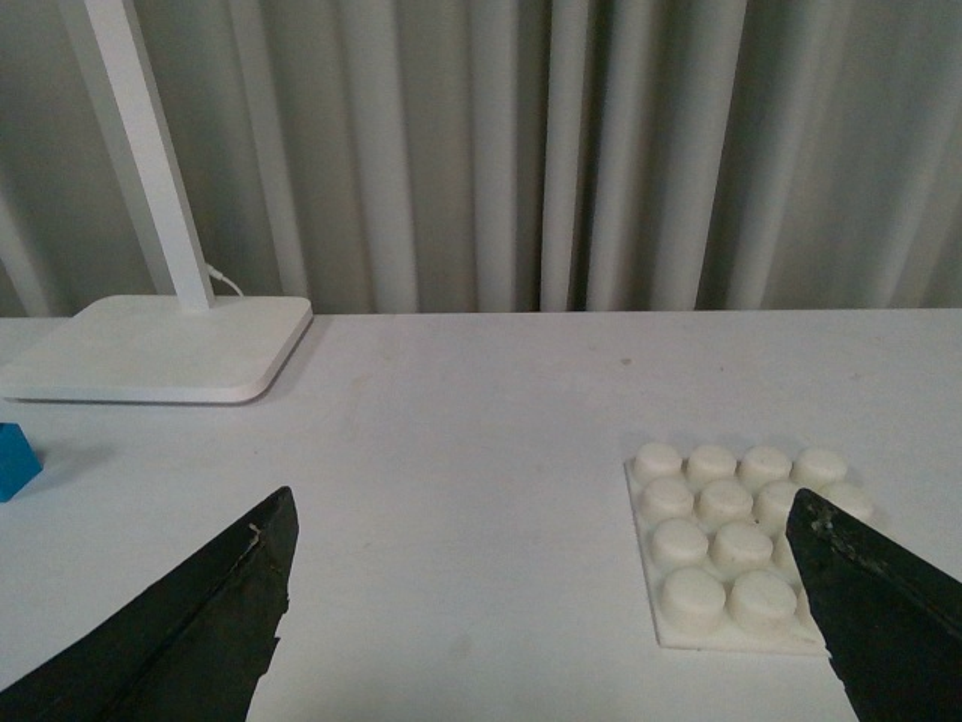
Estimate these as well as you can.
Prompt: Along the approach direction, how far is the blue brick seen at [18, 459] past the fingertips?
Response: 208 millimeters.

Prompt: Which direction and how far sideways to align the fingertips with the blue brick seen at [18, 459]?
Response: 290 millimeters left.

